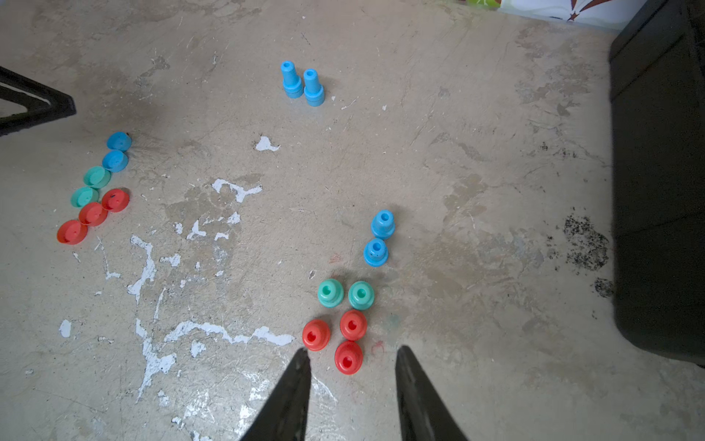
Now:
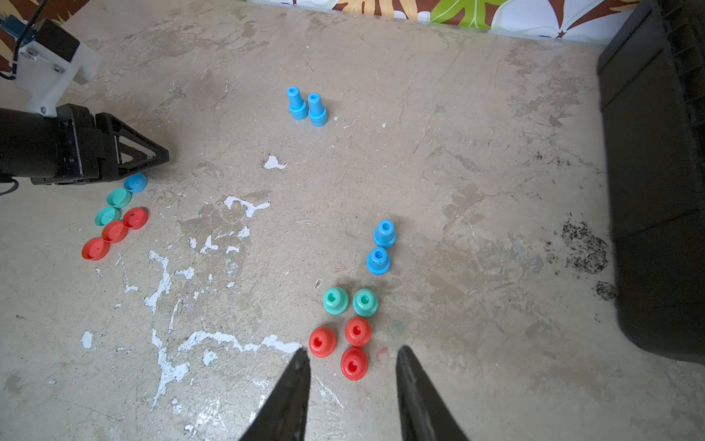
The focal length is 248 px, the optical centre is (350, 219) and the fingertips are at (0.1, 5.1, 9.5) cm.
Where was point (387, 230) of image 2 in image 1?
[386, 221]
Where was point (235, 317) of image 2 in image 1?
[225, 307]
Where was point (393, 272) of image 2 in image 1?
[390, 264]
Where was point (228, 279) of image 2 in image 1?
[217, 268]
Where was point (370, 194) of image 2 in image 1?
[368, 181]
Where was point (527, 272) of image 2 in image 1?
[527, 267]
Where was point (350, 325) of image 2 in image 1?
[345, 319]
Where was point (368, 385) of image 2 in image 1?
[362, 379]
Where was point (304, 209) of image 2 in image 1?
[298, 195]
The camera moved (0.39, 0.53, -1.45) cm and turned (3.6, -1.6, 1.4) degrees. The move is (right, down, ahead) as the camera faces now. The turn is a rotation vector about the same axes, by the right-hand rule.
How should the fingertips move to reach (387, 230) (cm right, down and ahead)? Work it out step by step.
In image 1: (386, 221)
Lens distortion: small
With the camera's turn undone = (386, 221) rotated by (-3.6, 1.6, -1.4) degrees = (393, 236)
Shift in x = 393 - 387 = 6 px, too small to triangulate
Depth by eye ~ 25.7 cm
Right of the camera = (x - centre x) * depth / focal length = (387 - 350) * 25.7 / 248 = 3.8 cm
Down from the camera = (y - centre y) * depth / focal length = (230 - 219) * 25.7 / 248 = 1.1 cm
From the fingertips = (right, down, depth) - fingertips = (3.8, 1.1, 25.7) - (0.1, 5.1, 9.5) = (3.7, -4.0, 16.2) cm
Would closing now pinch that exact spot? no
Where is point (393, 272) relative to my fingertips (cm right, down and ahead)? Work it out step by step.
In image 1: (390, 264)
Lens distortion: small
With the camera's turn undone = (390, 264) rotated by (-3.6, 1.6, -1.4) degrees = (399, 279)
Shift in y = 279 - 272 = 7 px, too small to triangulate
Depth by eye ~ 27.6 cm
Right of the camera ~ 4.7 cm
Down from the camera ~ 5.5 cm
From the fingertips = (right, down, depth) - fingertips = (4.7, 5.5, 27.6) - (0.1, 5.1, 9.5) = (4.6, 0.4, 18.1) cm
Would closing now pinch that exact spot? no
